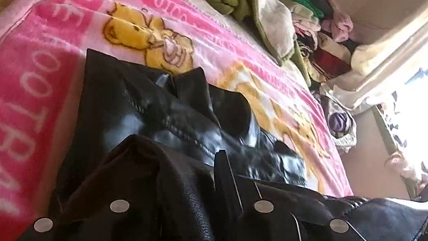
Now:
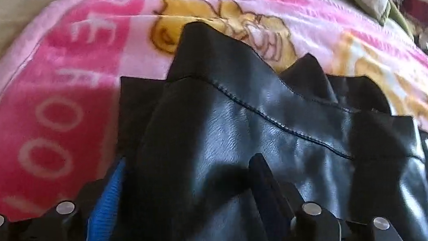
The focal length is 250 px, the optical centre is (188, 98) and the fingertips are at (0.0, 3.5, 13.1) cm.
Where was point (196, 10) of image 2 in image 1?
[134, 18]
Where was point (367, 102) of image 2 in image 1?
[235, 109]
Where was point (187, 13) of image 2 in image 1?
[128, 19]
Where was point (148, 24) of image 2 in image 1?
[103, 20]
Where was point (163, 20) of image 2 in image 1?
[113, 20]
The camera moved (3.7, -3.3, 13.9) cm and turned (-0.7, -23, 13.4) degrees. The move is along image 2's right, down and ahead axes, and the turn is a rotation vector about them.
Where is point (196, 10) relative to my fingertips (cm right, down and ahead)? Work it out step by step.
Same point in image 1: (134, 18)
Lens distortion: too large to triangulate
Depth by eye ≈ 32.8 cm
Right of the camera ≈ 1.1 cm
Down from the camera ≈ -12.1 cm
Offset = (right, down, depth) - fingertips = (1.1, -12.1, 32.8) - (0.0, 3.5, 13.1) = (1.1, -15.6, 19.7) cm
Would closing now pinch that exact spot? no
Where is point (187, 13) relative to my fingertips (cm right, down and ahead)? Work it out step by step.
Same point in image 1: (128, 19)
Lens distortion: too large to triangulate
Depth by eye ≈ 31.5 cm
Right of the camera ≈ -0.1 cm
Down from the camera ≈ -11.2 cm
Offset = (right, down, depth) - fingertips = (-0.1, -11.2, 31.5) - (0.0, 3.5, 13.1) = (-0.1, -14.7, 18.4) cm
Would closing now pinch that exact spot? no
